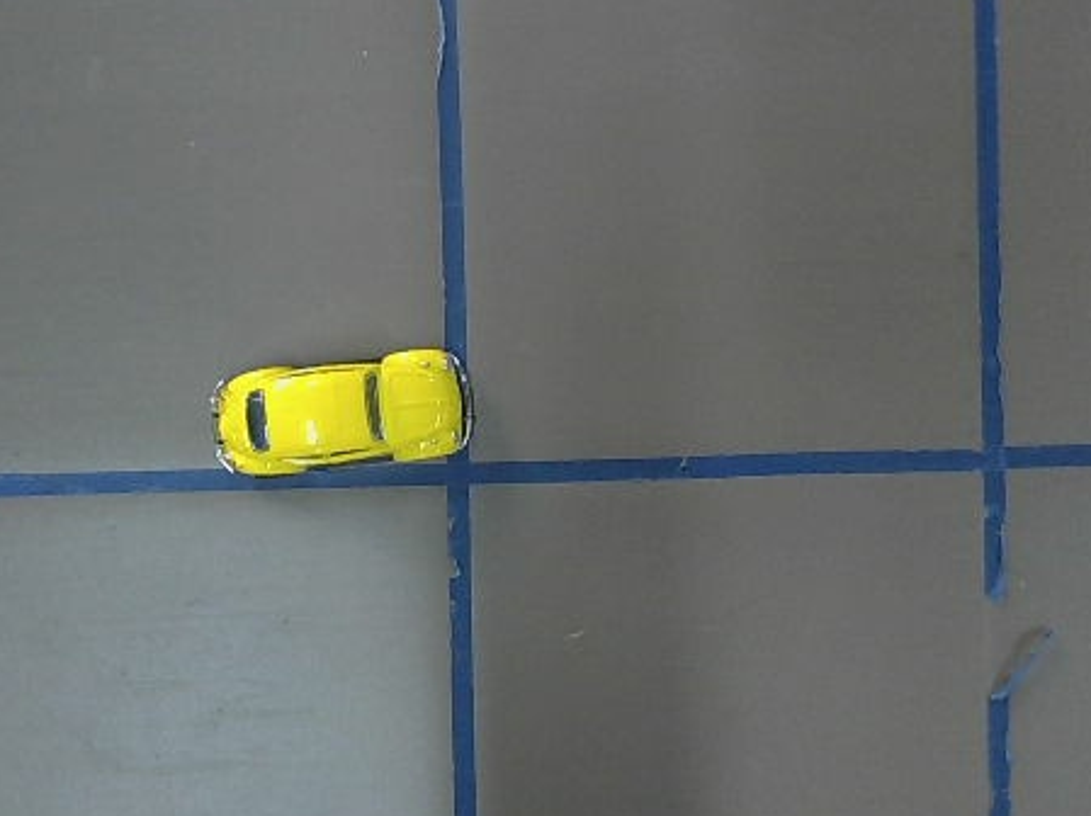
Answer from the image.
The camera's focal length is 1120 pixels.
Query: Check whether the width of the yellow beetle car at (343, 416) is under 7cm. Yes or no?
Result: Yes.
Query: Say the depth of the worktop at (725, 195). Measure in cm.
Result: 50.6cm.
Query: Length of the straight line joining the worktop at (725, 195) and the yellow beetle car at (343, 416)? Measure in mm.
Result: 201mm.
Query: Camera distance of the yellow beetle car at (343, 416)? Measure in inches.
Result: 18.4in.
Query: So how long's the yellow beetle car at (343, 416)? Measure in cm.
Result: 11.2cm.
